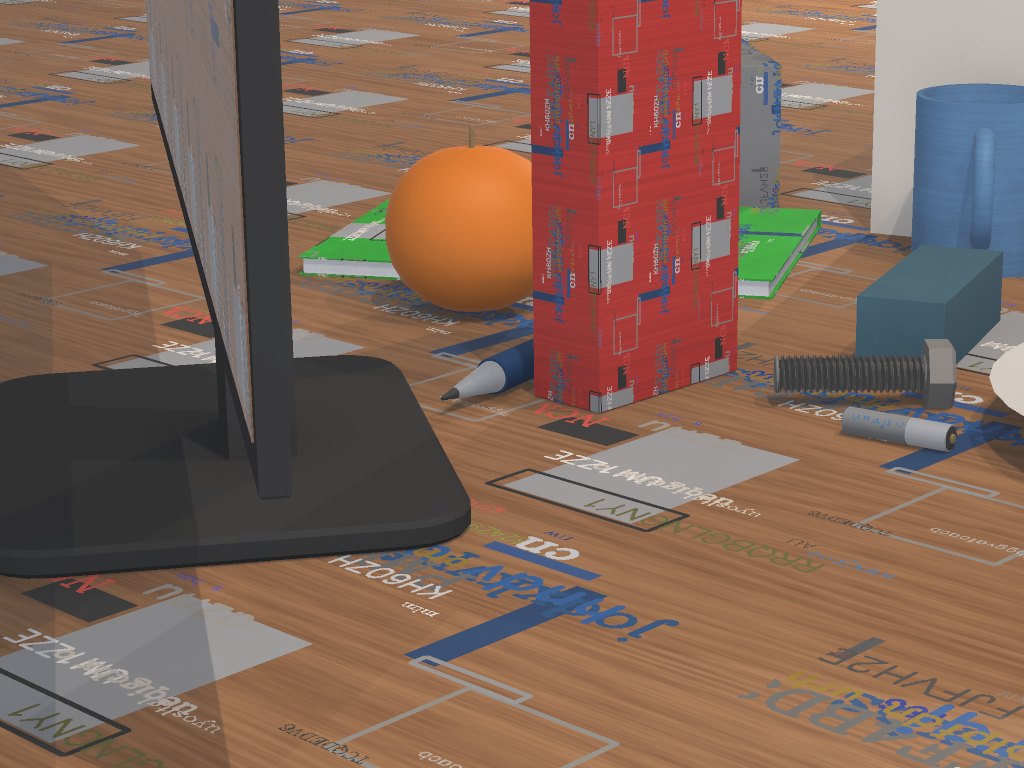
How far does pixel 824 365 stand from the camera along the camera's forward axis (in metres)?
0.937

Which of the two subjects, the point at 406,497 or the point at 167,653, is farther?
the point at 406,497

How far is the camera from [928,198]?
1153 mm

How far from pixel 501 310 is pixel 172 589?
0.373m

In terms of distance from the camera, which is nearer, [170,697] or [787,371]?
[170,697]

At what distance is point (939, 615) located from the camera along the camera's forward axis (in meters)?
0.726

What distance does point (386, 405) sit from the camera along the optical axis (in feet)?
3.014

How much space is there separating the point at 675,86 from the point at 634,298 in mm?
86

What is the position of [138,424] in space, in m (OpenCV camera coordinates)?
(-0.144, 0.016, 0.899)

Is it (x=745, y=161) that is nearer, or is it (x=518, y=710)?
(x=518, y=710)

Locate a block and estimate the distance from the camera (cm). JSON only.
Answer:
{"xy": [931, 302], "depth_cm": 97.2}

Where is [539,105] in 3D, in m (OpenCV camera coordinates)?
(0.011, -0.110, 0.924)

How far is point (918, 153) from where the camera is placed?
3.798 feet

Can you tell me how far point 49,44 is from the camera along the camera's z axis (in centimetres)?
200.4

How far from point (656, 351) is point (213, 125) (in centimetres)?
35.0

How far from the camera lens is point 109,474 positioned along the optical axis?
0.841m

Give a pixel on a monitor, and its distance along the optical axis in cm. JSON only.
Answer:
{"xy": [170, 427], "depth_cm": 89.5}

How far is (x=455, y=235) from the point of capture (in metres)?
1.055

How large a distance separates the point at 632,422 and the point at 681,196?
0.096m
